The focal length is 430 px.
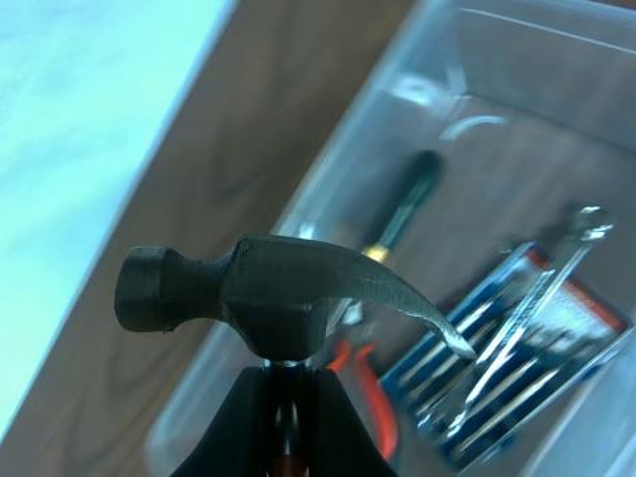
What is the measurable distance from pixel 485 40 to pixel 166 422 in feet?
1.17

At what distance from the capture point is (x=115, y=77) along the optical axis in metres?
0.35

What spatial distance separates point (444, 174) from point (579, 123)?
83 millimetres

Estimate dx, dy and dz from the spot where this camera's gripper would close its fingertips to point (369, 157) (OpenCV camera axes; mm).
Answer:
(39, -86, 184)

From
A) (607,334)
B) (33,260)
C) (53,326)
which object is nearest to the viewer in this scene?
(607,334)

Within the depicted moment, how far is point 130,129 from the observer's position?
37.9 centimetres

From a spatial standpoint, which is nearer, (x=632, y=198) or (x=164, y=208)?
(x=632, y=198)

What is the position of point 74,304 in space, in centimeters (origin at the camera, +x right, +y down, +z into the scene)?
(-24.3, 6.5, 41.3)

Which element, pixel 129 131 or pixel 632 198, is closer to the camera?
pixel 632 198

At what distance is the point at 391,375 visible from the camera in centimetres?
27.6

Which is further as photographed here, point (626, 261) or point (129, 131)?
point (129, 131)

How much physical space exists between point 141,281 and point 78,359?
391mm

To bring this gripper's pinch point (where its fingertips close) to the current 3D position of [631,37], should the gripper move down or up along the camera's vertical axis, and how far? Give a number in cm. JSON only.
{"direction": "up", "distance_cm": 11.8}

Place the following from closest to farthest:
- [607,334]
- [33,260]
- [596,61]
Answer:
1. [596,61]
2. [607,334]
3. [33,260]

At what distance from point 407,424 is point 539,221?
150 millimetres

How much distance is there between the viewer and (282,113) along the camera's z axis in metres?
0.37

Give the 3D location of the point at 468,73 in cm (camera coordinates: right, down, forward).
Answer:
(9.3, -10.3, 27.2)

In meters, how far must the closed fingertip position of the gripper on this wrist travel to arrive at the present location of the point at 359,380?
0.20

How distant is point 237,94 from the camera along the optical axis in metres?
0.39

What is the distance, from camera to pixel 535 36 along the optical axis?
21.1 centimetres

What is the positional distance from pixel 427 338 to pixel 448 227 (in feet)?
0.25

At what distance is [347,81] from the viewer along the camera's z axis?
35.1 cm

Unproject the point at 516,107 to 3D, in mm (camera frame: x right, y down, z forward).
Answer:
(129, -85, 287)

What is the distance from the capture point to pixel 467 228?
0.29 metres

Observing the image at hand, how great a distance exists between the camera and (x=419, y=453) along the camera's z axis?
0.882 feet

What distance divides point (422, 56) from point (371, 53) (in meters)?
0.11

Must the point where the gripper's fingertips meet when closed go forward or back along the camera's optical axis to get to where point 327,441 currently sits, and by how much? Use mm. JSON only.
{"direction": "back", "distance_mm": 32}
